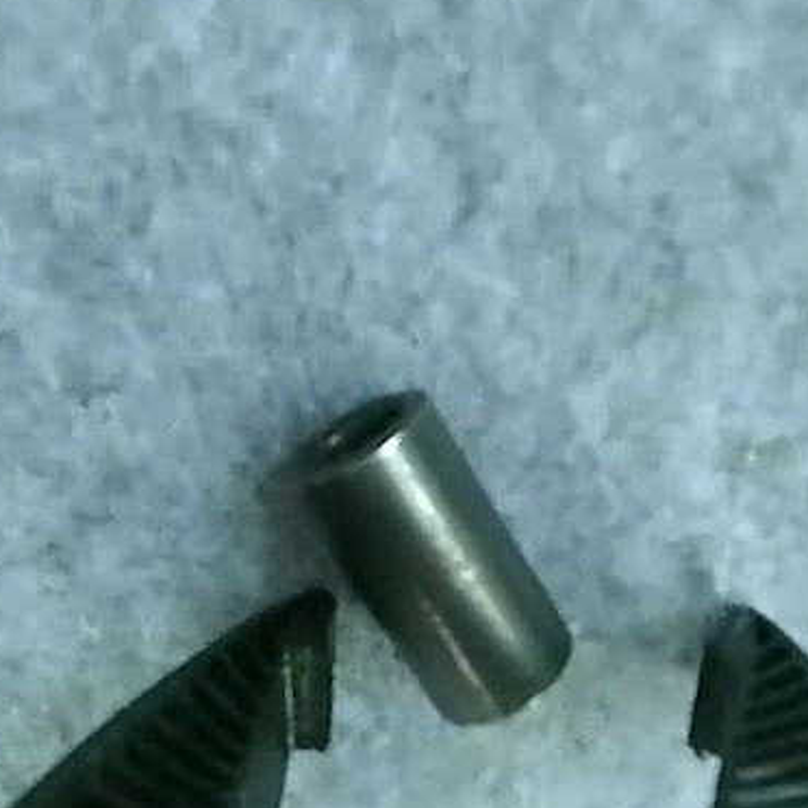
The dark sleeve: how long, in m?
=> 0.037
From this photo, how wide is the dark sleeve, in m?
=> 0.017
Compute the depth of the dark sleeve in camera coordinates. (in m)
=> 0.099
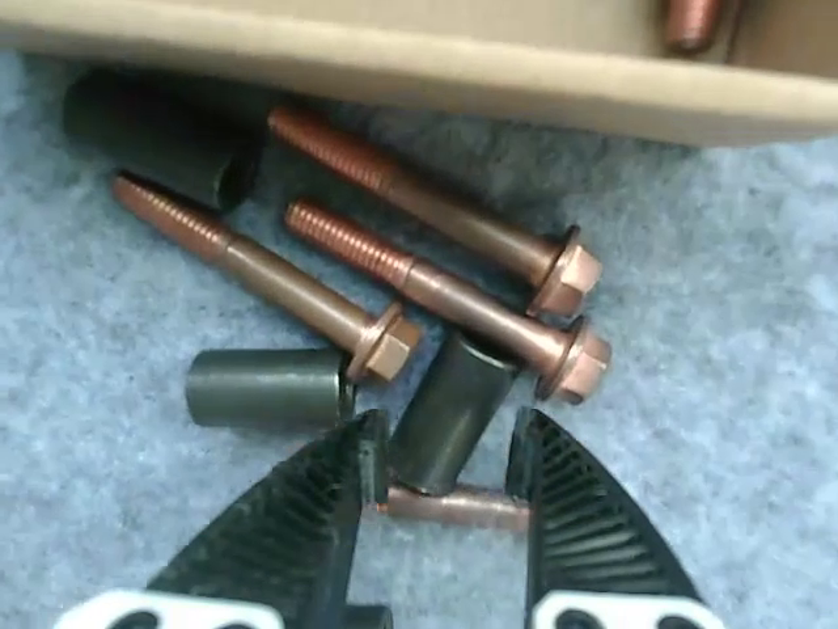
The upright-tilted black sleeve: how long, in m?
=> 0.036
From this photo, how wide is the upright-tilted black sleeve, in m?
=> 0.017
Compute the depth of the upright-tilted black sleeve in camera coordinates. (in m)
=> 0.124
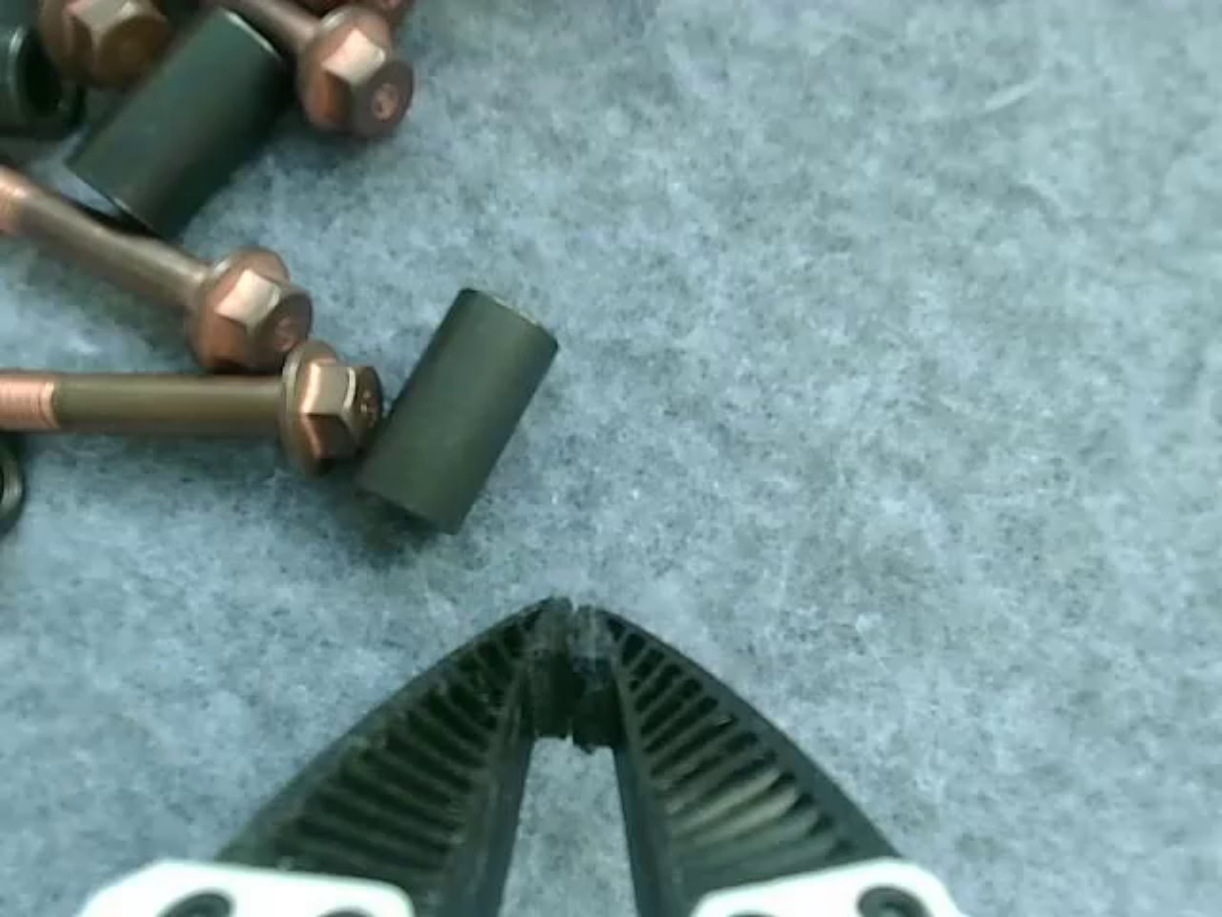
The black sleeve: how long, in m?
=> 0.033
From this photo, how wide is the black sleeve, in m?
=> 0.017
Compute the depth of the black sleeve in camera coordinates. (in m)
=> 0.124
